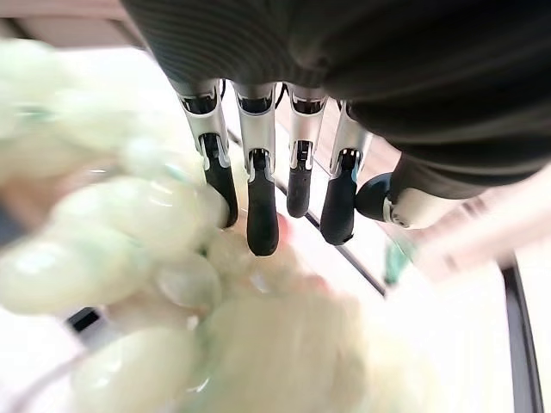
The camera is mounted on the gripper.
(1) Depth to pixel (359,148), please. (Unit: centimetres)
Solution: approximately 10.6 centimetres
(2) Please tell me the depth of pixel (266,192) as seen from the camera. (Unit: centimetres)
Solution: approximately 12.6 centimetres
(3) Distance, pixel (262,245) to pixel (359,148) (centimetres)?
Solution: approximately 5.7 centimetres
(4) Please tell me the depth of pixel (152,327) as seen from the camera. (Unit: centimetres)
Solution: approximately 9.5 centimetres
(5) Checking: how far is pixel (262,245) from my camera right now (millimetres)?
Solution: approximately 117 millimetres
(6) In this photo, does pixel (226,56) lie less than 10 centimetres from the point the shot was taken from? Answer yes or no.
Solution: yes
